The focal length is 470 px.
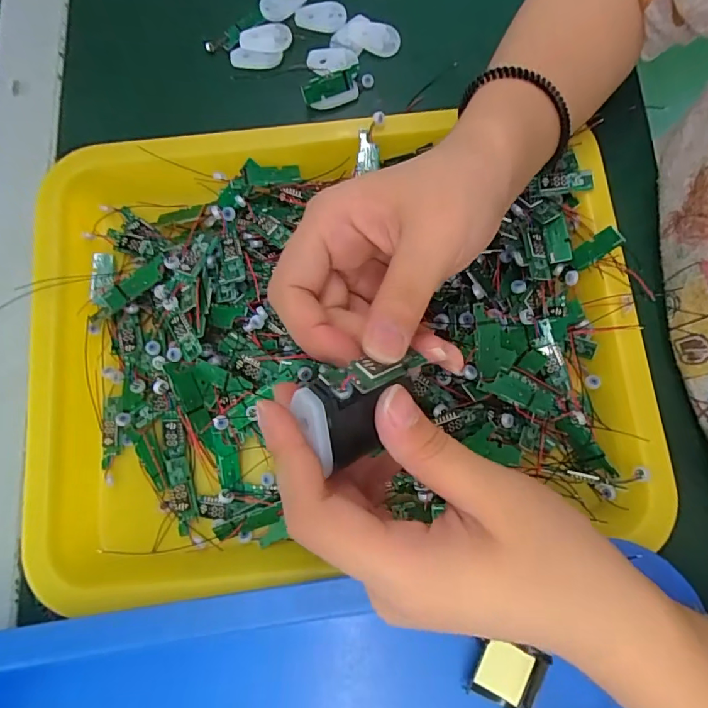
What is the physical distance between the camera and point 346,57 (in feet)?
1.059

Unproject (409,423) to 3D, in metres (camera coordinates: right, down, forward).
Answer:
(0.018, 0.022, 0.151)

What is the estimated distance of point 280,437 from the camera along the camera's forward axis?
0.486 feet

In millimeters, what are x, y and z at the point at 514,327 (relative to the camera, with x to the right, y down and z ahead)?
(87, -14, 254)

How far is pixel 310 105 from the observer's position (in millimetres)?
315

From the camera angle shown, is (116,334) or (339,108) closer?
(116,334)

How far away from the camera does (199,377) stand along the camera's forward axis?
0.871ft

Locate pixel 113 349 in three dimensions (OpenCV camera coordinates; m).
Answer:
(-0.144, -0.002, 0.281)

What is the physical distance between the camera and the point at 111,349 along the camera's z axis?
0.922ft

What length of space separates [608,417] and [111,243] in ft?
1.026

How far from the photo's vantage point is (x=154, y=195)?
0.984 ft

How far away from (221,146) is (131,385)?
152 mm

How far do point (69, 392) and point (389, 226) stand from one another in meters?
0.216

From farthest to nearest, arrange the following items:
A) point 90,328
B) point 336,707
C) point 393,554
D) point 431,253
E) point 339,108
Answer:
point 339,108
point 90,328
point 336,707
point 431,253
point 393,554

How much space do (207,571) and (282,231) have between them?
189mm

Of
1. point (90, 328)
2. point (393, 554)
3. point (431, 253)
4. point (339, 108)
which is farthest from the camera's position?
point (339, 108)

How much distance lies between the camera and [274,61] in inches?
12.84

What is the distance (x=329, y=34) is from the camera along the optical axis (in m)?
0.330

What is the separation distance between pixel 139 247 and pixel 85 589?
192mm

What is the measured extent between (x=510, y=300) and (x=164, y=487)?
0.221 m

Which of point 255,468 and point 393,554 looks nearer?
point 393,554

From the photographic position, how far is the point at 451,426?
0.245 meters

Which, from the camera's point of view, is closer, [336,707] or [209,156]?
[336,707]
